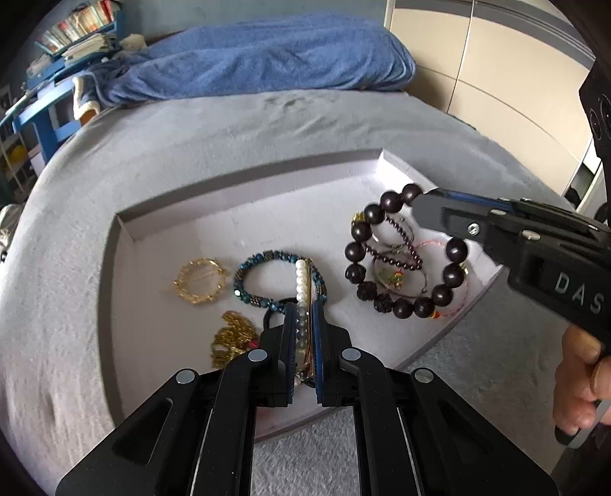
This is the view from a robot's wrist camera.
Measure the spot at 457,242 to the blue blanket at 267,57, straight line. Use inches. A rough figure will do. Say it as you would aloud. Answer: thirty-five inches
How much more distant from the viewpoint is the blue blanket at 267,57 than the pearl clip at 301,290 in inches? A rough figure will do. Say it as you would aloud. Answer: nineteen inches
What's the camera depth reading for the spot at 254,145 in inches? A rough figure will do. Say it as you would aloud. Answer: twelve inches
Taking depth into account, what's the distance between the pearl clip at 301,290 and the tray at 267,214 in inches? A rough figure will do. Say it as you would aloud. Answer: four inches
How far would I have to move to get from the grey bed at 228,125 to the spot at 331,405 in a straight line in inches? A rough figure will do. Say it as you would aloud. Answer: seventeen inches
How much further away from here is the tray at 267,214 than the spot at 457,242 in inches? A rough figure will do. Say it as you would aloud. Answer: four inches
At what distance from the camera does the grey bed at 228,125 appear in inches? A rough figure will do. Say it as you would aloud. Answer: fourteen inches
